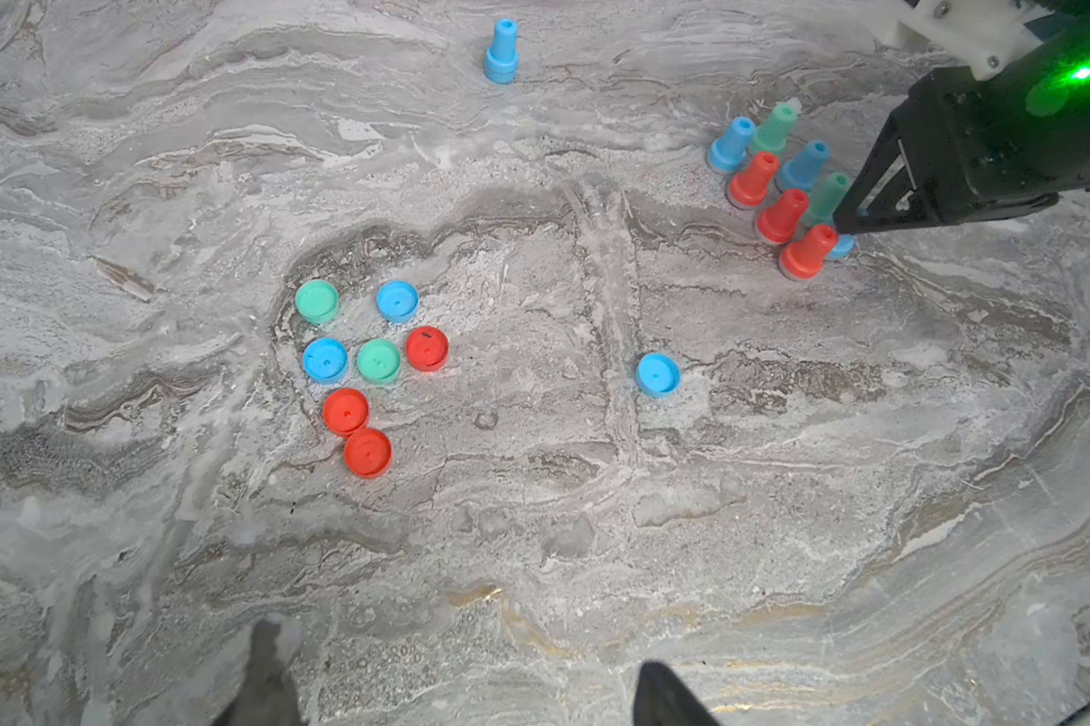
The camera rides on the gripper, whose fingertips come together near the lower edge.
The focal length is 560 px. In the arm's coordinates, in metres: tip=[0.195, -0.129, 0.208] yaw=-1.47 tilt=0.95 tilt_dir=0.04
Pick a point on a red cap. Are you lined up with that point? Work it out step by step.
Red cap: pixel (347, 409)
Where the gripper would land, going straight down: (430, 690)
Offset right in the image ≈ -0.052 m
Offset up in the image ≈ 0.135 m
Image right, in the arm's axes = (cos(yaw), sin(yaw)) = (cos(-1.47), sin(-1.47)) = (0.101, -0.995)
Image up, in the arm's axes = (-sin(yaw), cos(yaw)) = (0.995, 0.101)
Move = offset right * image right + offset up * image up = -0.052 * (0.101, -0.995) + 0.135 * (0.995, 0.101) = (0.129, 0.065) m
Target = tip + move = (0.195, -0.129) + (0.129, 0.065) = (0.324, -0.064) m
Length of the move = sqrt(0.129^2 + 0.065^2) = 0.144 m
Lined up (within 0.02 m)? 0.144 >= 0.02, so no
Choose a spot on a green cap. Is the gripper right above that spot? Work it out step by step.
Green cap: pixel (319, 296)
Where the gripper would land, going straight down: (430, 690)
Offset right in the image ≈ -0.075 m
Offset up in the image ≈ 0.206 m
Image right, in the arm's axes = (cos(yaw), sin(yaw)) = (cos(-1.47), sin(-1.47)) = (0.101, -0.995)
Image up, in the arm's axes = (-sin(yaw), cos(yaw)) = (0.995, 0.101)
Move = offset right * image right + offset up * image up = -0.075 * (0.101, -0.995) + 0.206 * (0.995, 0.101) = (0.197, 0.095) m
Target = tip + move = (0.195, -0.129) + (0.197, 0.095) = (0.392, -0.034) m
Length of the move = sqrt(0.197^2 + 0.095^2) = 0.219 m
Lined up (within 0.02 m)? 0.219 >= 0.02, so no
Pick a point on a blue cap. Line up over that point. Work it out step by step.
Blue cap: pixel (324, 352)
Where the gripper would land, going straight down: (430, 690)
Offset right in the image ≈ -0.068 m
Offset up in the image ≈ 0.169 m
Image right, in the arm's axes = (cos(yaw), sin(yaw)) = (cos(-1.47), sin(-1.47)) = (0.101, -0.995)
Image up, in the arm's axes = (-sin(yaw), cos(yaw)) = (0.995, 0.101)
Move = offset right * image right + offset up * image up = -0.068 * (0.101, -0.995) + 0.169 * (0.995, 0.101) = (0.161, 0.085) m
Target = tip + move = (0.195, -0.129) + (0.161, 0.085) = (0.356, -0.044) m
Length of the move = sqrt(0.161^2 + 0.085^2) = 0.182 m
Lined up before moving (within 0.02 m)? 0.182 >= 0.02, so no
